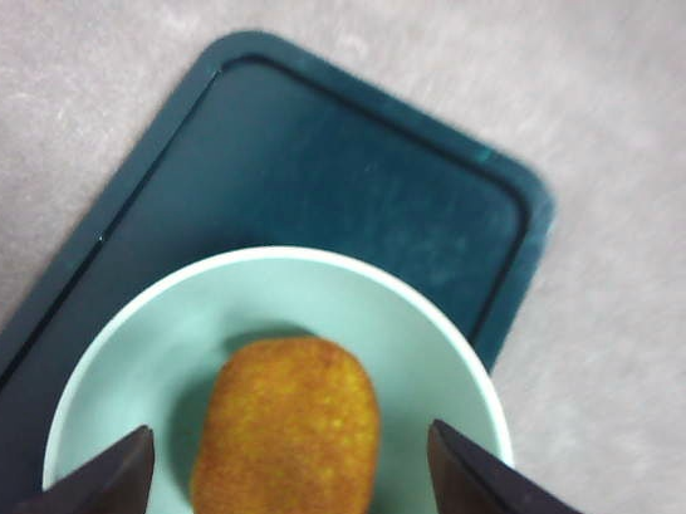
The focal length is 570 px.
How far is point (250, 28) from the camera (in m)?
0.257
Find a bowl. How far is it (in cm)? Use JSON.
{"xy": [148, 370], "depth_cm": 18.5}
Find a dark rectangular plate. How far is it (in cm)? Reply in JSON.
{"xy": [272, 150], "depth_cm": 23.9}
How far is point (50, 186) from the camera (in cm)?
23.1
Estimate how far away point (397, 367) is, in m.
0.187
